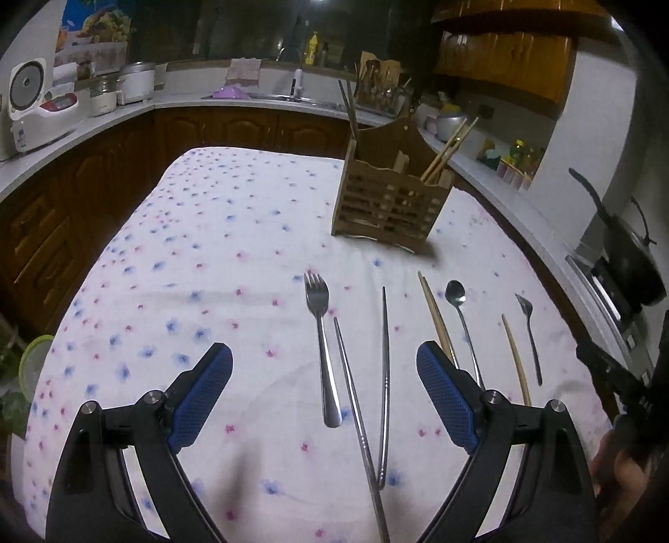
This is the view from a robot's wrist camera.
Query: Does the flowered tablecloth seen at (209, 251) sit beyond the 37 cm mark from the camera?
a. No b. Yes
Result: a.
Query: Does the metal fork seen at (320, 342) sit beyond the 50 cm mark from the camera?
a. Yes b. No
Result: b.
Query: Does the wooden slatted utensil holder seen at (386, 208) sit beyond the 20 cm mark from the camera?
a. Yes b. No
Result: a.
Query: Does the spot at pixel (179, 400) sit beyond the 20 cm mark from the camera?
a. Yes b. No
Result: b.
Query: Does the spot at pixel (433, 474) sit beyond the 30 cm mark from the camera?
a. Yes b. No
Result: b.
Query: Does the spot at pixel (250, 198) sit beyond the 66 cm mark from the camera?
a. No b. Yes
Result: a.
